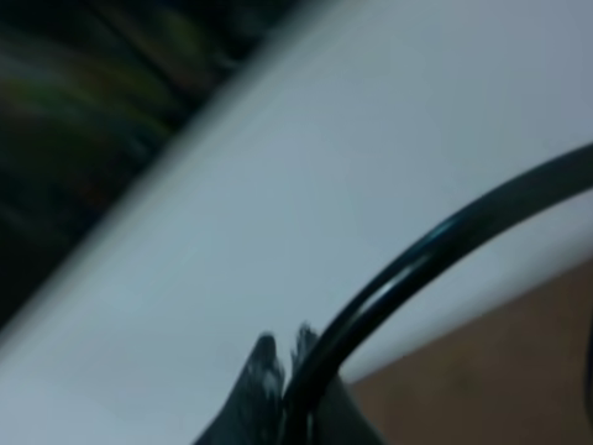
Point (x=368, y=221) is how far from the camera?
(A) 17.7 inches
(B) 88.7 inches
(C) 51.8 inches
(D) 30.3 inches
(A) 17.7 inches
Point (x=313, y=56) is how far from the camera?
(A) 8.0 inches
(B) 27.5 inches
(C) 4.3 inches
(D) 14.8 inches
(D) 14.8 inches
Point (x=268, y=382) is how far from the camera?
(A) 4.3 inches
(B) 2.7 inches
(B) 2.7 inches
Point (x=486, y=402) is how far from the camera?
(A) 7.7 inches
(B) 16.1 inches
(B) 16.1 inches
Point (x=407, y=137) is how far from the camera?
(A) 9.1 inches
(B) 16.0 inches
(B) 16.0 inches
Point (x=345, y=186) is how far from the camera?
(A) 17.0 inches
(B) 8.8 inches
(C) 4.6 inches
(A) 17.0 inches
